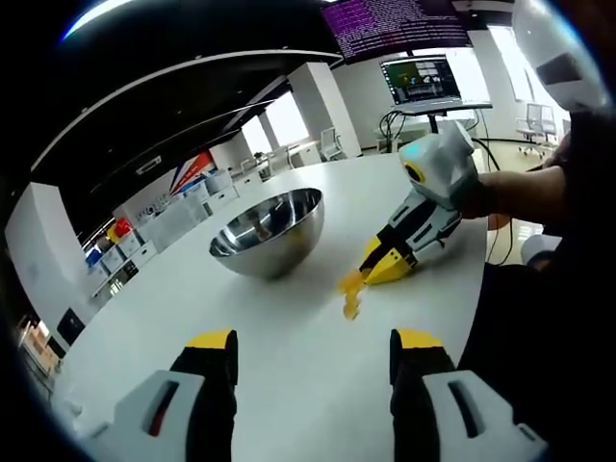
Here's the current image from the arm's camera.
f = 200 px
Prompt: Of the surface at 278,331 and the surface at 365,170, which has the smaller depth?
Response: the surface at 278,331

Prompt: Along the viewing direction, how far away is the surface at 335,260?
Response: ~0.309 m

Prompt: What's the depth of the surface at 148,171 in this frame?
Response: ~4.866 m

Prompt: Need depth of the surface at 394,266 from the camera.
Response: ~0.212 m

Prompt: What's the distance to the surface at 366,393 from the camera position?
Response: ~0.129 m

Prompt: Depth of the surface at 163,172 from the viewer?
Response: ~5.781 m

